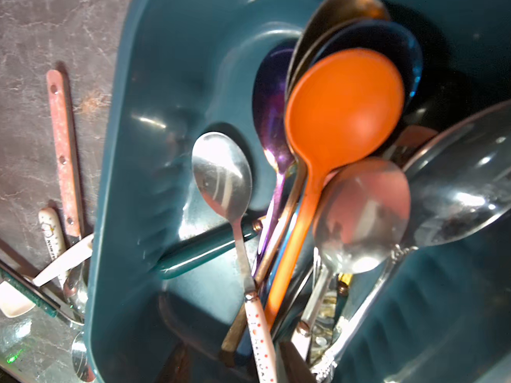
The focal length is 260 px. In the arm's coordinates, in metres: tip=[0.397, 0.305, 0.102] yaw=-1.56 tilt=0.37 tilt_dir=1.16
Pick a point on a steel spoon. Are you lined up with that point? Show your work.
Steel spoon: at (220, 176)
Going straight down, the gripper lands at: (268, 275)
Gap right in the image ≈ -0.034 m
Gap up in the image ≈ 0.047 m
Image right, in the arm's axes = (cos(yaw), sin(yaw)) = (cos(-1.56), sin(-1.56)) = (0.011, -1.000)
Image up, in the arm's axes = (-sin(yaw), cos(yaw)) = (1.000, 0.011)
Move = gap right × image right + gap up × image up = -0.034 × (0.011, -1.000) + 0.047 × (1.000, 0.011) = (0.047, 0.035) m
New position = tip + move = (0.397, 0.305) + (0.047, 0.035) = (0.444, 0.340) m
Distance to move = √(0.047² + 0.035²) = 0.059 m
Lined up (within 0.02 m)? 0.059 ≥ 0.02, so no
